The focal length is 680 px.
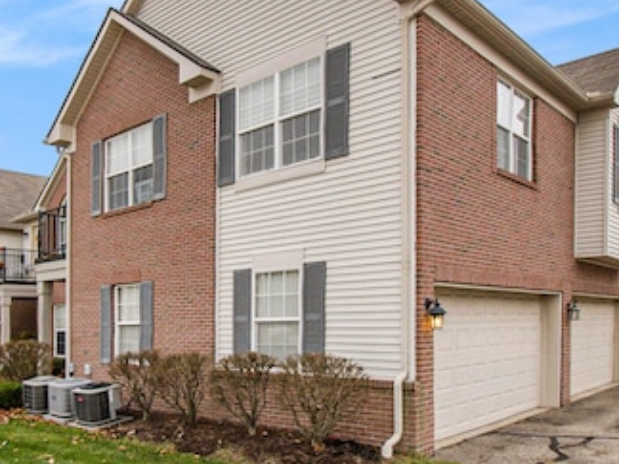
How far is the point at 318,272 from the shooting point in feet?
32.3

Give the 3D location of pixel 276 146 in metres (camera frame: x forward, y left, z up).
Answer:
(10.67, 0.54, 1.37)

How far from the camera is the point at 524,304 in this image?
41.6ft

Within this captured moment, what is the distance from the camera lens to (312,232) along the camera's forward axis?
32.9 ft

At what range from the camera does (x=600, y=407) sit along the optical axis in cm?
1355

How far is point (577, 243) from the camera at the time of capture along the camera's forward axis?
14084 millimetres

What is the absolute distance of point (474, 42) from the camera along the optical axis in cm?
1044

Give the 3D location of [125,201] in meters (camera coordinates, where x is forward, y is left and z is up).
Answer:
(13.88, 3.89, 0.64)

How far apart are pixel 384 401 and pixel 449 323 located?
1788 mm

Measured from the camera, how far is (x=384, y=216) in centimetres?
917

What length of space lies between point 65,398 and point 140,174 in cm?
455

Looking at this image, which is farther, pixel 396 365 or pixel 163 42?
pixel 163 42

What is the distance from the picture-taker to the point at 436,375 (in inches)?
382

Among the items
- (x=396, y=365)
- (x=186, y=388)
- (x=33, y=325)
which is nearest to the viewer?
(x=396, y=365)

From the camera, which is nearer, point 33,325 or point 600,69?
point 600,69

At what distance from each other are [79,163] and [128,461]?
8.41 meters

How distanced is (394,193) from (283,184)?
2077mm

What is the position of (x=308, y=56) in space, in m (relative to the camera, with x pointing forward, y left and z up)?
(10.16, 0.02, 2.68)

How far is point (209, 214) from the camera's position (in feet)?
38.5

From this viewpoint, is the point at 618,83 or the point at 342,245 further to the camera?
the point at 618,83

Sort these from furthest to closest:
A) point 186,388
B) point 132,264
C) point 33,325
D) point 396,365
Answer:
point 33,325 > point 132,264 > point 186,388 > point 396,365

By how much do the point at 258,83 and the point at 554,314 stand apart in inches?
278

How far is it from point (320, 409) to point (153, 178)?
19.7 feet
